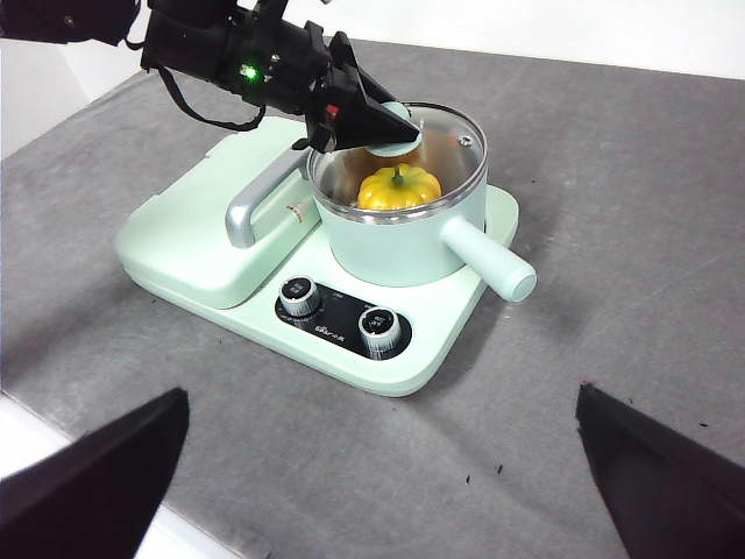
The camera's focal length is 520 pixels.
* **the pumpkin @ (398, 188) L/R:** right
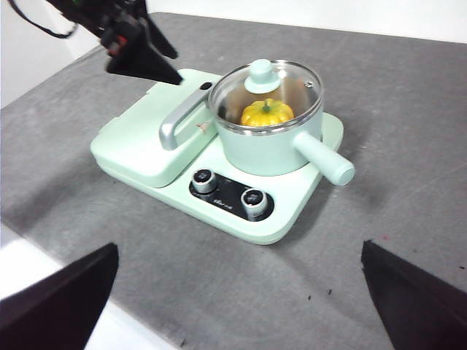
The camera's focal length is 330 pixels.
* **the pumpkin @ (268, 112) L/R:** right
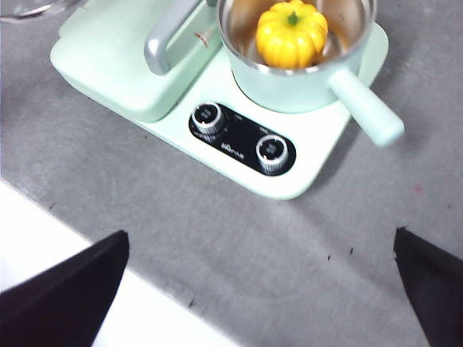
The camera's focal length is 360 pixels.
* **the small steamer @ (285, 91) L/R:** right
